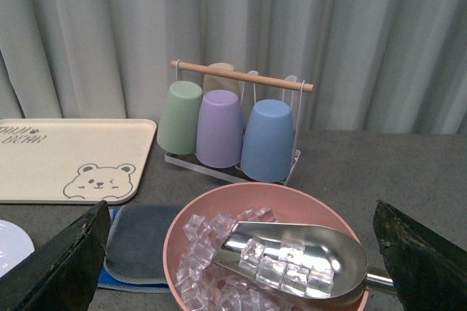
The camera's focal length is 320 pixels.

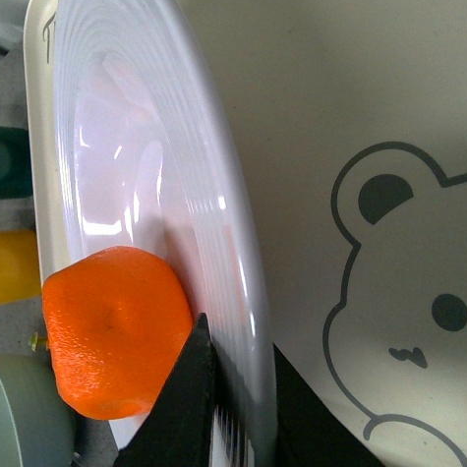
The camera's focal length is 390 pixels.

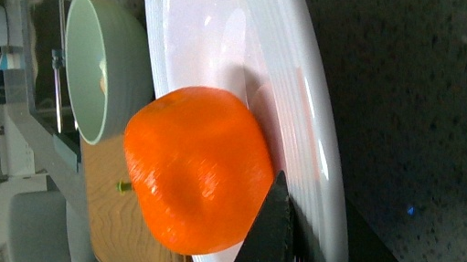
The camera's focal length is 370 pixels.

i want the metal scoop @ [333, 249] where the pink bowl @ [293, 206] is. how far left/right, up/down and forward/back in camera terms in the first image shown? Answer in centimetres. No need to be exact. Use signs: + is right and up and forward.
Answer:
-2, 2, 8
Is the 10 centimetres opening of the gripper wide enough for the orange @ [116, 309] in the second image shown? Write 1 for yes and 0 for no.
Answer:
1
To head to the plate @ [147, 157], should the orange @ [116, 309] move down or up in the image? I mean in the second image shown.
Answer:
up
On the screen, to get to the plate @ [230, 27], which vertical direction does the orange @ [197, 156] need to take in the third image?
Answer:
up
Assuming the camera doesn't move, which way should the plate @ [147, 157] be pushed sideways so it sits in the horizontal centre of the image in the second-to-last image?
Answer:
right
